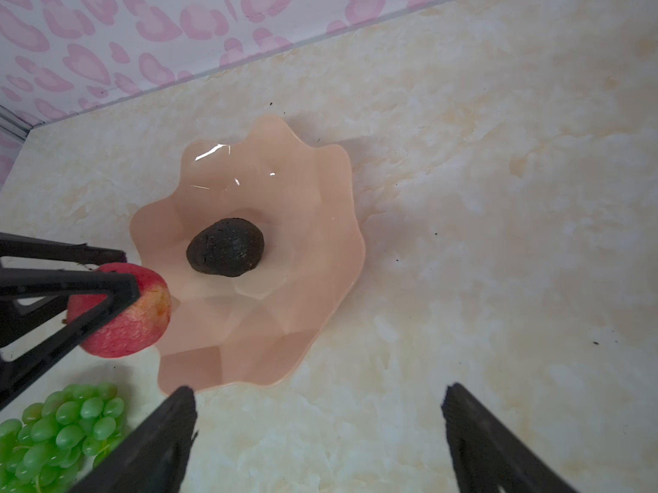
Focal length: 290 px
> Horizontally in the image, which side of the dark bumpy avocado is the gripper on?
Right
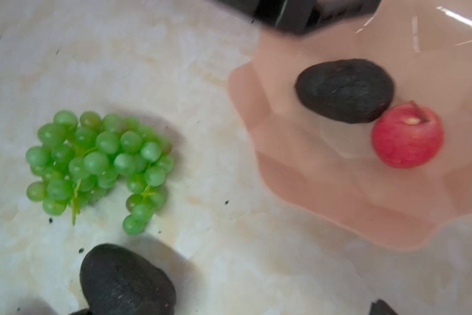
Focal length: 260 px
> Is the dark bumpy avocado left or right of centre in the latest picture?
Right
